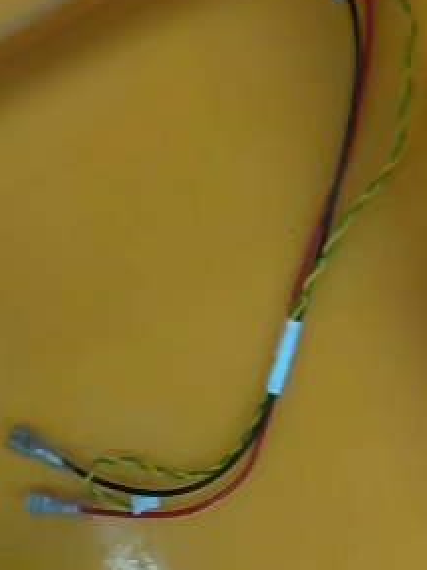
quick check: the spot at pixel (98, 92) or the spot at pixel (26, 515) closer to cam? spot at pixel (98, 92)
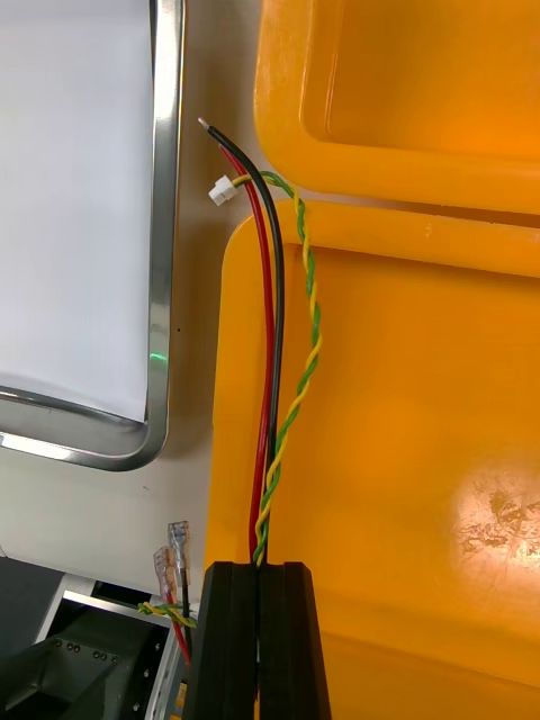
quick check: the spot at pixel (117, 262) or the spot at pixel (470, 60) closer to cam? spot at pixel (470, 60)
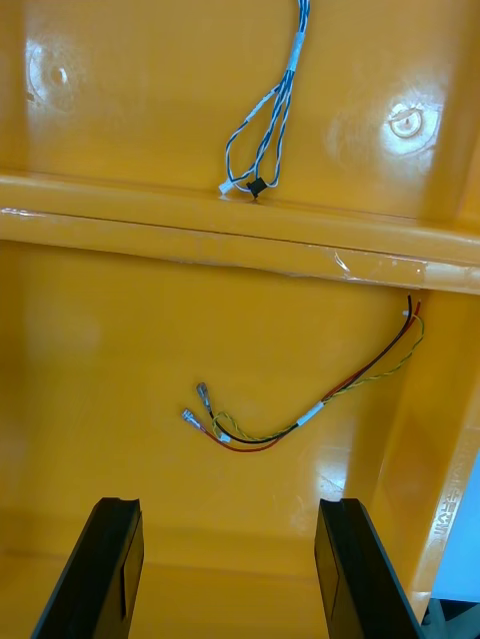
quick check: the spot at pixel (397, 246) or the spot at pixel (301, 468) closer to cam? spot at pixel (397, 246)
